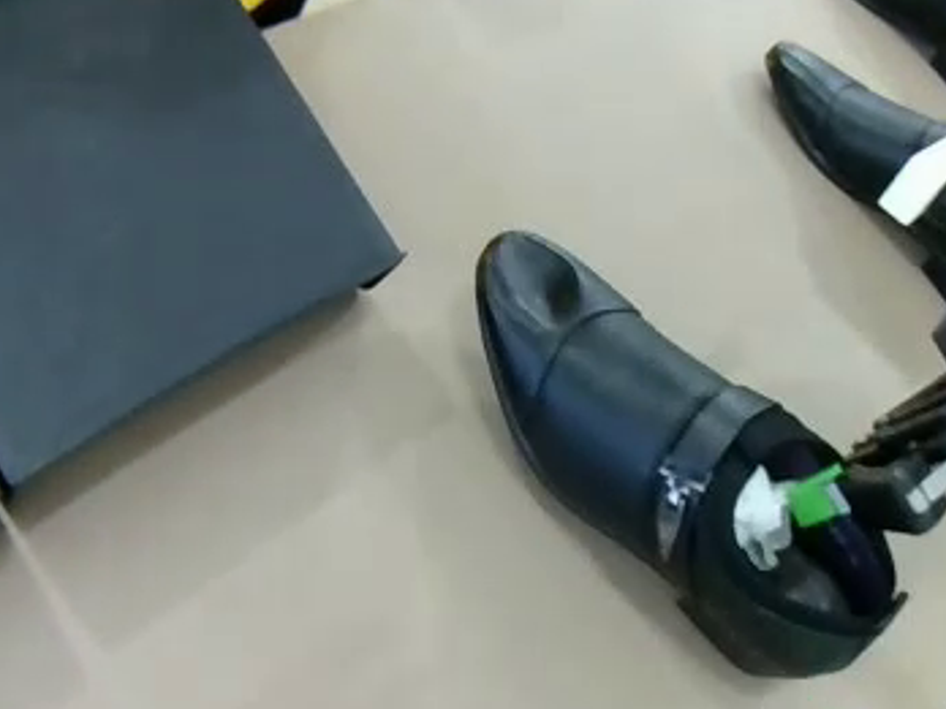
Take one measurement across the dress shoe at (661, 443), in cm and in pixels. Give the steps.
True size ≈ 26.4 cm
Edges: (477, 272), (872, 638)
Size in pixels = sqrt((872 - 477)^2 + (638 - 272)^2) = 538 px
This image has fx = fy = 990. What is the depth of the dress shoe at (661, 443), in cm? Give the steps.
Depth = focal length * true size / size in pixels = 990 * 26.4 / 538 = 48.6 cm
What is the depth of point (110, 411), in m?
0.386
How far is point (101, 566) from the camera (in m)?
0.422
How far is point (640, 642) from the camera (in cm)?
50.2
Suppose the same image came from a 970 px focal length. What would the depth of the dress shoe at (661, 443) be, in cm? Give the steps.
Depth = focal length * true size / size in pixels = 970 * 26.4 / 538 = 47.6 cm
